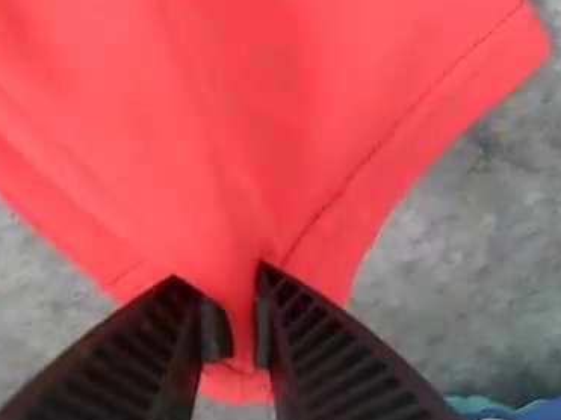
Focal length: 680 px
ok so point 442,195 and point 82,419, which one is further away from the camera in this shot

Point 442,195

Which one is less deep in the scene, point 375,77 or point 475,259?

Point 375,77

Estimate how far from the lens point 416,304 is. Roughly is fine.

24 centimetres

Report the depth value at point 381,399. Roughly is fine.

10 centimetres

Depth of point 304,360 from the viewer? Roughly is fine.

11 centimetres

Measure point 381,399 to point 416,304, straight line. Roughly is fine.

15 centimetres

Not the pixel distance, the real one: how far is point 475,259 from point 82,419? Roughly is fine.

17 centimetres

